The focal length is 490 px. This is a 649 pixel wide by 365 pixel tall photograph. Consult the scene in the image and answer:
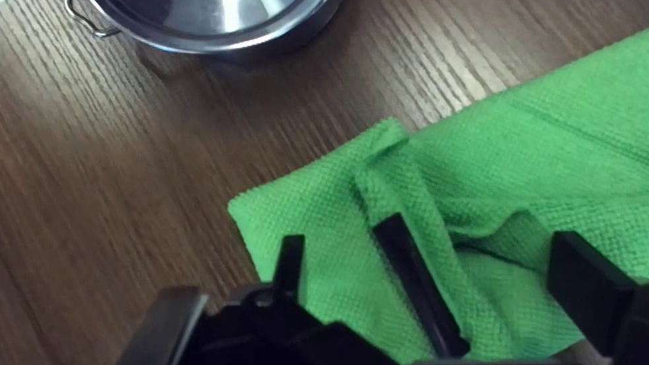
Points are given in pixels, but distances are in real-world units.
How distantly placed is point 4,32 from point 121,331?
0.501ft

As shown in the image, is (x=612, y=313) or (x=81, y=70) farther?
(x=81, y=70)

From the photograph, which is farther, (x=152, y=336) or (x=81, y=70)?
(x=81, y=70)

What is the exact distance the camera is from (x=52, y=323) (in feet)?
0.685

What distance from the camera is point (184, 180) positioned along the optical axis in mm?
210

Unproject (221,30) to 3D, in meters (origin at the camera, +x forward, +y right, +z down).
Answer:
(0.182, -0.037, -0.055)

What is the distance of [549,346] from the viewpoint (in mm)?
158

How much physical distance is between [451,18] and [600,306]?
0.420 ft

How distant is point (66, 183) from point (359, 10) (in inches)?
5.85

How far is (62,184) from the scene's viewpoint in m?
0.220

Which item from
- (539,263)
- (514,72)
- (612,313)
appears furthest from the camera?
(514,72)

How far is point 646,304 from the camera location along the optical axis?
0.111 metres

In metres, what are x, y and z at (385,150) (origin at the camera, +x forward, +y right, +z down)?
(0.168, 0.021, -0.011)

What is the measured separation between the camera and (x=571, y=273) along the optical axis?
14.9 centimetres

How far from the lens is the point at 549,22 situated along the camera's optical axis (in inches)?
7.75

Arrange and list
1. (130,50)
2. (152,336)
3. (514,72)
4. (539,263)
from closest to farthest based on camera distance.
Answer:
(152,336) → (539,263) → (514,72) → (130,50)

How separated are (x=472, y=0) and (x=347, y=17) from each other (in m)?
0.053

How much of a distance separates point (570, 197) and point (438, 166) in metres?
0.046

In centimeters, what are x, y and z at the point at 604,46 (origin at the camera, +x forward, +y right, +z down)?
(19.1, 11.2, -5.4)

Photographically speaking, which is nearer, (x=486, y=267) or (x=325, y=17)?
(x=486, y=267)

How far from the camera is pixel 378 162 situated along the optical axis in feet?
0.557

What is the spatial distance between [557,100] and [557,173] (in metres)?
0.027

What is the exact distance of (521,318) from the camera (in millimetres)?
158
